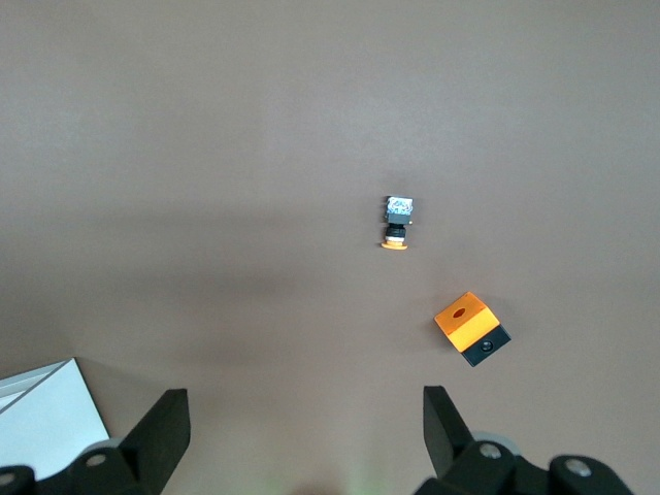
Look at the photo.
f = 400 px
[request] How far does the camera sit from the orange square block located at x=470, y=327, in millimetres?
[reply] Maybe 569 mm.
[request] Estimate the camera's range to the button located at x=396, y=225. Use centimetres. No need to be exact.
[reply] 60 cm or so.
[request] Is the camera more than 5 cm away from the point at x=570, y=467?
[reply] Yes.
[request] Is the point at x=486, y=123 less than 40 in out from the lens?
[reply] Yes.
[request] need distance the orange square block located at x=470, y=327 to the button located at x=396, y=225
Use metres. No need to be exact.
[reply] About 0.18 m, straight-line.
